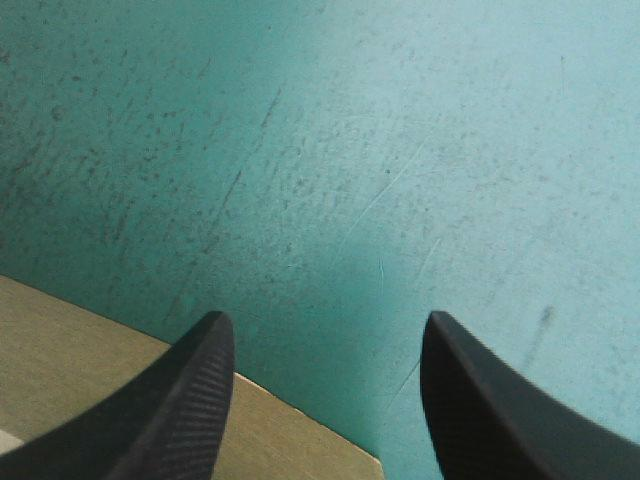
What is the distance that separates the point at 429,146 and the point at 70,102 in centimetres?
21.7

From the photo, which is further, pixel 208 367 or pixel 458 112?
pixel 458 112

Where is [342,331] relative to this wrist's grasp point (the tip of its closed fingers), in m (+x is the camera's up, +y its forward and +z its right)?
(-0.034, 0.163, 0.012)

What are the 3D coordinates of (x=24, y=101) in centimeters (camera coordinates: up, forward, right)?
(7.1, 30.4, -18.0)

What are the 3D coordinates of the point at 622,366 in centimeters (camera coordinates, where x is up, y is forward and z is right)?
(-8.2, 27.3, 16.6)

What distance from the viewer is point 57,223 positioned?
29.9 cm

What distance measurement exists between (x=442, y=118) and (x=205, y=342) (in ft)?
0.737

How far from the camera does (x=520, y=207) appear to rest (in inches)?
11.06

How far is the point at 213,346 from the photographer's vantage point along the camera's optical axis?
0.335 feet

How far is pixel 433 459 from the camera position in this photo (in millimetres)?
278

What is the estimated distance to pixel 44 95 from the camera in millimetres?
304

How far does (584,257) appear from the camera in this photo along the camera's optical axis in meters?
0.277

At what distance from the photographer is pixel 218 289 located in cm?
29.1

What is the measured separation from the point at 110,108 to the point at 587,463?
0.991 feet

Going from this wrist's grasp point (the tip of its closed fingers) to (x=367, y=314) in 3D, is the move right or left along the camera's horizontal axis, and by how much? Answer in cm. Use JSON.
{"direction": "right", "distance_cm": 2.7}

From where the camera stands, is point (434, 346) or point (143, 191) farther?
point (143, 191)

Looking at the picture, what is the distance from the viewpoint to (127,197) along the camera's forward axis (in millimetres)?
297

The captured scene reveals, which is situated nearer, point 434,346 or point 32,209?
point 434,346

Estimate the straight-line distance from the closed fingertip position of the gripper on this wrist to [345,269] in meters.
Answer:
0.165

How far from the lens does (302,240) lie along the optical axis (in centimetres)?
28.9

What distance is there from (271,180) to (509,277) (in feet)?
0.482

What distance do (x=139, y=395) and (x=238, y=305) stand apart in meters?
0.210

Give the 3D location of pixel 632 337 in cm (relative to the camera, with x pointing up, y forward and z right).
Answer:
(-6.6, 27.3, 17.2)

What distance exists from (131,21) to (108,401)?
27.7 cm

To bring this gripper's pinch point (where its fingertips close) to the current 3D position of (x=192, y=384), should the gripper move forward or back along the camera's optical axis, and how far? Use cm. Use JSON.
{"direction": "back", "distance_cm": 3.3}
